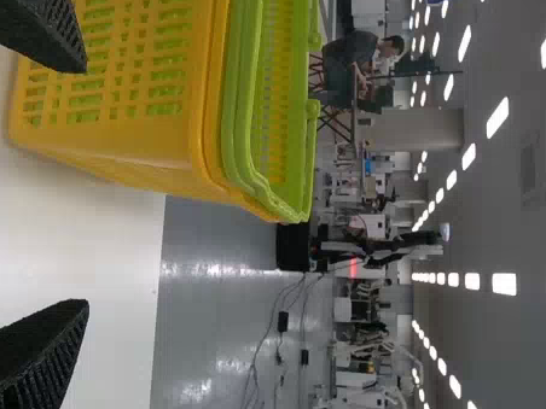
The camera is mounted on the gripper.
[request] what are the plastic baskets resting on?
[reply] They're resting on a white tabletop.
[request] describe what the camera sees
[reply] A sideways view of yellow and lime-green plastic baskets on a white surface, with dark gripper fingers at the edge and a large room with people, equipment and ceiling lights behind.
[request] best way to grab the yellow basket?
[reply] Pinch its rim or side wall with one finger inside and one outside, gripping gently so the thin plastic doesn't flex.
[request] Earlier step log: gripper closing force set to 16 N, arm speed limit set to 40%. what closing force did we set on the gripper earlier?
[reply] The gripper closing force was set to 16 N.
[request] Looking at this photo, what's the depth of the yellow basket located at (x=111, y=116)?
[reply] Maybe 34.0 cm.
